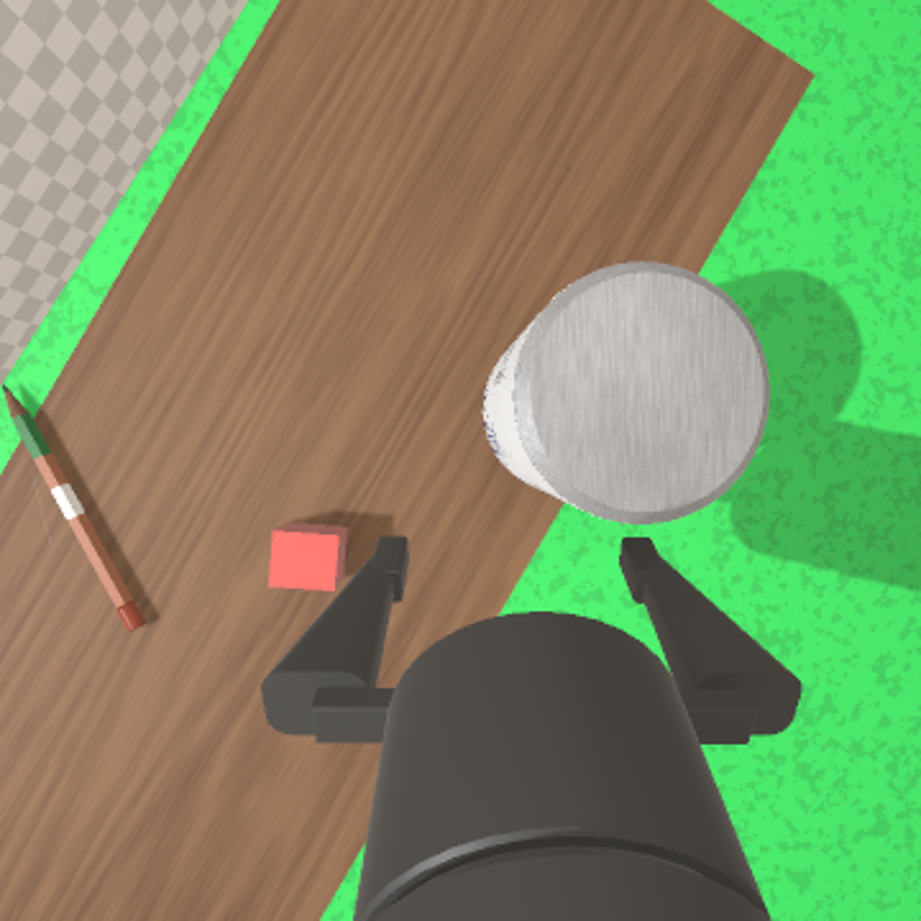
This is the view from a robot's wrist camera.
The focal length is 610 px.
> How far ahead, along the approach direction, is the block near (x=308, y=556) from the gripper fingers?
Roughly 5.7 centimetres
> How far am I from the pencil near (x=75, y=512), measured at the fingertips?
Roughly 19.6 centimetres
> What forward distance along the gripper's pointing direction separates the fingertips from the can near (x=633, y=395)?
Roughly 0.6 centimetres
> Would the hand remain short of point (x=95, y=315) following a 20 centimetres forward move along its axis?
No
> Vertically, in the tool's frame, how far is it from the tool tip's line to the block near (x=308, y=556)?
3.9 centimetres down
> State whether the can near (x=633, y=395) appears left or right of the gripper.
Right
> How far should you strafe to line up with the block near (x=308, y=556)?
7.9 centimetres left
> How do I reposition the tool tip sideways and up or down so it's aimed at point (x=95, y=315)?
17.4 centimetres left, then 4.8 centimetres up
